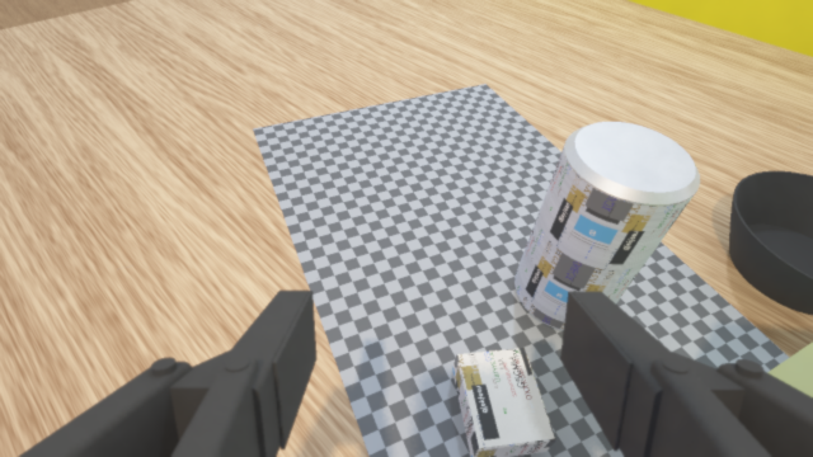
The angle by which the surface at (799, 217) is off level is 64°.
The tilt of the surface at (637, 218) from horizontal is 90°.
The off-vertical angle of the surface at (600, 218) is 0°.
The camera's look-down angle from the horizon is 47°.
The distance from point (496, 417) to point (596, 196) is 123 mm.
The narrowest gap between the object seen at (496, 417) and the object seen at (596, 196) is 34 mm.
